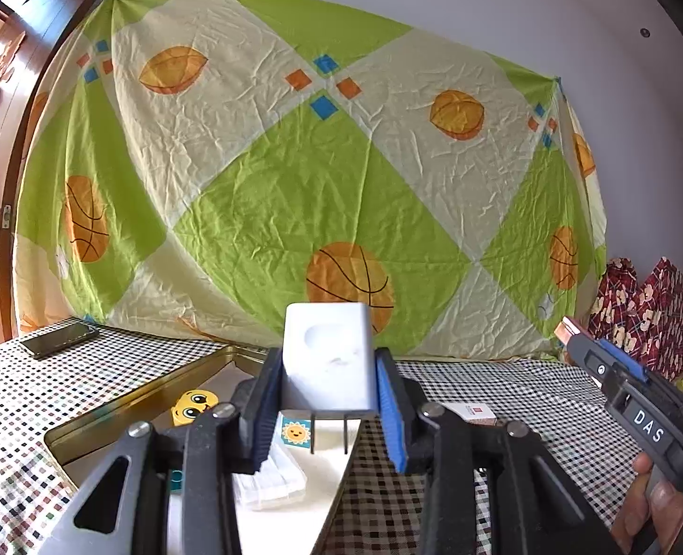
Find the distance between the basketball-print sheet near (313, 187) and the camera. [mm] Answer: 444mm, roughly.
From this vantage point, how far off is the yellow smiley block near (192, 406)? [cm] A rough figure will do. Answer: That's 22cm.
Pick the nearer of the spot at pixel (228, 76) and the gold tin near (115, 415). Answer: The gold tin near (115, 415) is nearer.
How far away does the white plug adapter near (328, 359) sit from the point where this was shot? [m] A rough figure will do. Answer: Looks like 0.11m.
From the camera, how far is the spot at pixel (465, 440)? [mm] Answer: It's 63mm away.
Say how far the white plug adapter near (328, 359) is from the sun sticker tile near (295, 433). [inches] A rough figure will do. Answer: About 7in, straight-line.
